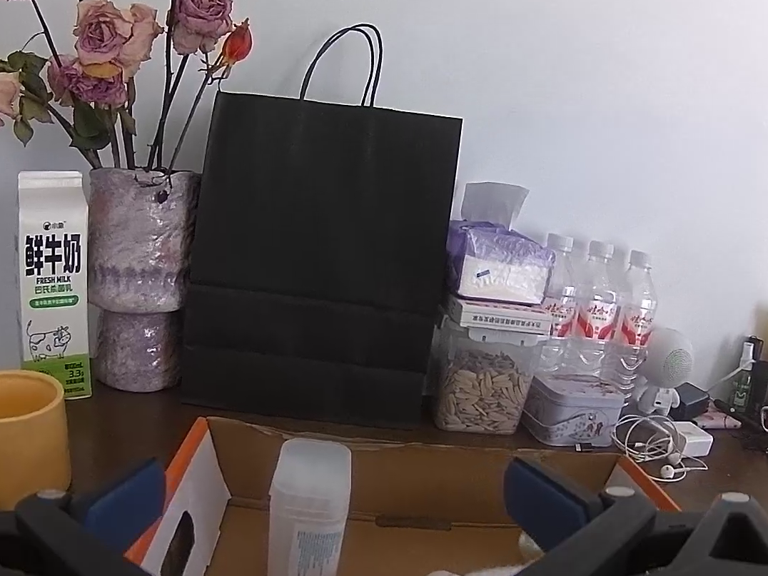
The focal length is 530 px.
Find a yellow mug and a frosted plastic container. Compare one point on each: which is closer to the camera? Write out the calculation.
Yellow mug: at (8, 451), depth ≈ 30.5 cm
Frosted plastic container: at (310, 493), depth ≈ 27.5 cm
Depths: 27.5 < 30.5
Answer: frosted plastic container
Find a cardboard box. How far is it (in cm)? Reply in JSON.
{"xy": [429, 509], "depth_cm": 38.7}
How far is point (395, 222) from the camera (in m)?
0.52
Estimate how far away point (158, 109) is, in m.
0.57
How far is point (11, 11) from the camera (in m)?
0.54
